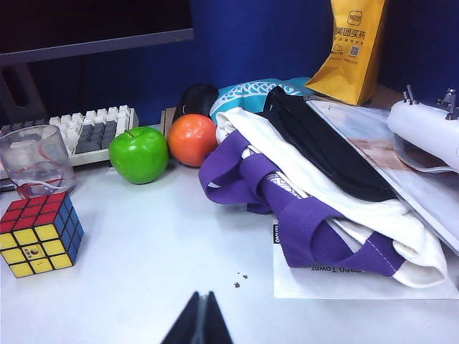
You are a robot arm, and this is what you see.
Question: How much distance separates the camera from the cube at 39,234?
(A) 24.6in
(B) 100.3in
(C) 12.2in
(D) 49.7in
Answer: (C)

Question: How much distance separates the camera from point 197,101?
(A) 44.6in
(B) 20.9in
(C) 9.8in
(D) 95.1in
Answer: (B)

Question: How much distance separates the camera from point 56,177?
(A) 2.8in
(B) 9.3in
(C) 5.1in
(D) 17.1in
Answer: (D)

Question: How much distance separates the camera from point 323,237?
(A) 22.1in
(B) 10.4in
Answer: (B)

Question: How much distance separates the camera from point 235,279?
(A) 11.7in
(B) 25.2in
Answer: (A)

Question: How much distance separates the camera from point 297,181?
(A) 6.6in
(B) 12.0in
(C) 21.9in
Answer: (B)

